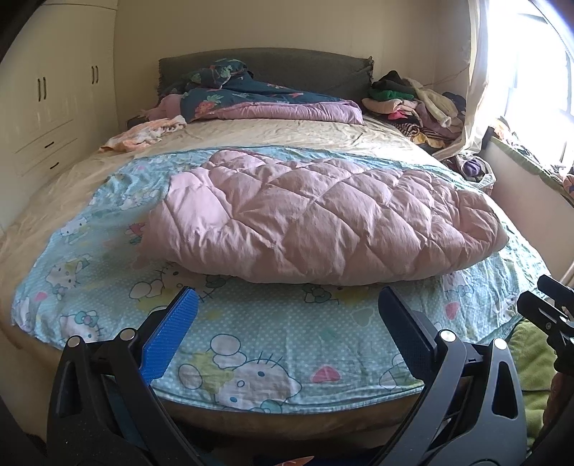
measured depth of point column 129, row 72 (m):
1.579
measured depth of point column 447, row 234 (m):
0.246
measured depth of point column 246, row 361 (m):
0.207
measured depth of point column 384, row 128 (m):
1.284
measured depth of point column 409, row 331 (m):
0.075
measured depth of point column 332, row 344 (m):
0.226
